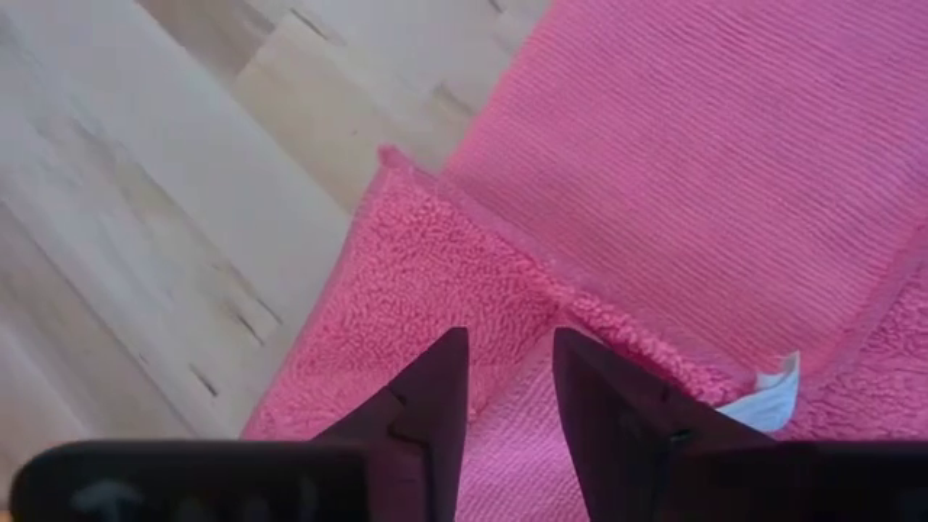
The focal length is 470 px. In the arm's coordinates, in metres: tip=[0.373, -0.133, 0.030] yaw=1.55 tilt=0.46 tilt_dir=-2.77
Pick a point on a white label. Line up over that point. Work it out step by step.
White label: at (777, 390)
Going straight down, the gripper lands at: (520, 333)
Gap right in the picture ~ 0.065 m
Gap up in the picture ~ -0.013 m
Picture right, in the arm's axes = (cos(yaw), sin(yaw)) = (cos(1.55), sin(1.55)) = (0.021, 1.000)
Picture up, in the arm's axes = (-sin(yaw), cos(yaw)) = (-1.000, 0.021)
Move = gap right * picture right + gap up * picture up = 0.065 * (0.021, 1.000) + (-0.013) * (-1.000, 0.021) = (0.014, 0.065) m
Goal = tip + move = (0.373, -0.133) + (0.014, 0.065) = (0.387, -0.068) m
Distance to move = sqrt(0.014**2 + 0.065**2) = 0.066 m
Lined up already (within 0.02 m)? 0.066 >= 0.02, so no
